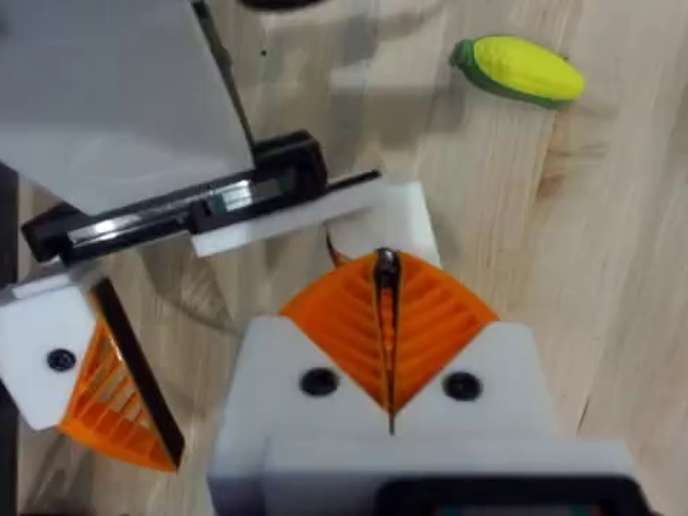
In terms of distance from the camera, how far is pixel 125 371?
21.8 cm

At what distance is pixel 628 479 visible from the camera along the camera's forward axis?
0.093 meters

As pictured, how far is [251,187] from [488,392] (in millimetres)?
103

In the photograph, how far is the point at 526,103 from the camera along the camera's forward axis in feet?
1.197

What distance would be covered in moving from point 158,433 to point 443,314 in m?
0.141

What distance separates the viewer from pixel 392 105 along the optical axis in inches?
14.22

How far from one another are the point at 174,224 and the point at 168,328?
0.771 feet

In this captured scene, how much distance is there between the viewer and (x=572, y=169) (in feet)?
1.244

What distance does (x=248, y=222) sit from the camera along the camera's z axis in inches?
7.26

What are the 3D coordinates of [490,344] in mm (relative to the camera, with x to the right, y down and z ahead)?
(39, 23, 139)

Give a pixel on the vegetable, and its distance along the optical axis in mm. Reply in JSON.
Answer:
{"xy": [522, 66], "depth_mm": 329}

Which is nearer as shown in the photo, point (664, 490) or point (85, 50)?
point (85, 50)

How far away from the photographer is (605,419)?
0.440m

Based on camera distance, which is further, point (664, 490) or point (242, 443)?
point (664, 490)

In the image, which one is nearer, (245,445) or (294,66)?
(245,445)

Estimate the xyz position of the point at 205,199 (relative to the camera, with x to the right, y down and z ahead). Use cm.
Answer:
(-4.6, -2.0, 17.9)

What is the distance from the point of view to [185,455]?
1.411ft

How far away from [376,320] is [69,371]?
127 millimetres
